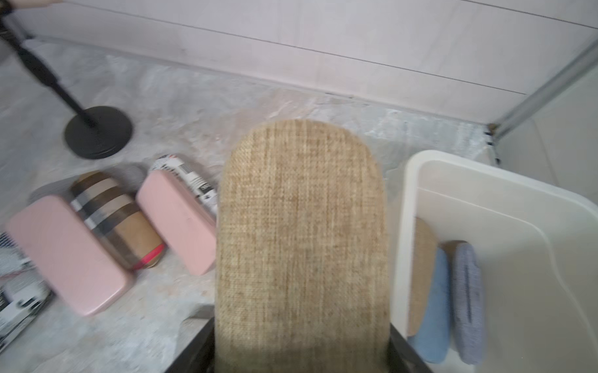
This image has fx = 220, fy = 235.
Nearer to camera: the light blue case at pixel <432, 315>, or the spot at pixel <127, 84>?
light blue case at pixel <432, 315>

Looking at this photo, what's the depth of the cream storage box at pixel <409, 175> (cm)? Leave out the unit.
24.4

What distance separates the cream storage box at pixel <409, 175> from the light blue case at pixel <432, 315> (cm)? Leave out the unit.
20.5

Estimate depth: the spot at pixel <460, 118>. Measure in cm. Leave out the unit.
57.2

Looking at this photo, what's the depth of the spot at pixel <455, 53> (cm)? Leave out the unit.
46.0

